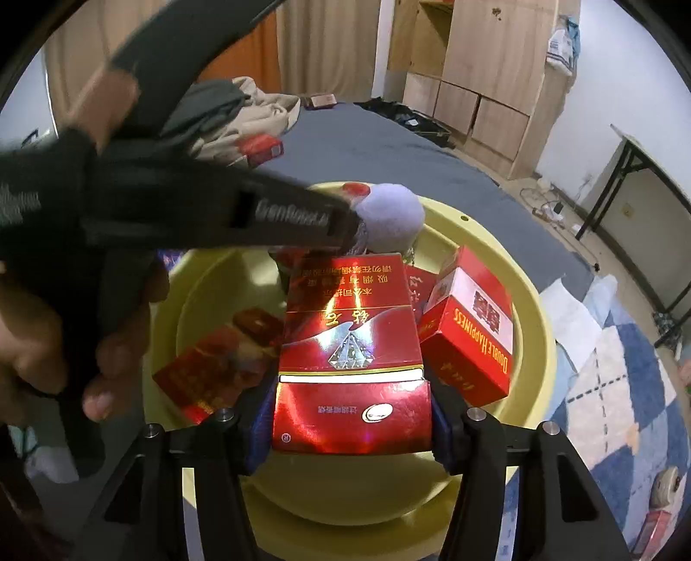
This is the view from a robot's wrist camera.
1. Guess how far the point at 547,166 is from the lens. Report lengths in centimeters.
That's 142.9 cm.
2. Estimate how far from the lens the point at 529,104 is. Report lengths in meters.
1.022 m from the camera.
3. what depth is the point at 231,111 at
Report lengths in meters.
0.359 m or so.
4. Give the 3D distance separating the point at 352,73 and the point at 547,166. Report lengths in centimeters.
Around 163.9 cm.
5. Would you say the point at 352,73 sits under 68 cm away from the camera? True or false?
False.
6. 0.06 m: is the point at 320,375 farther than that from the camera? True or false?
True.
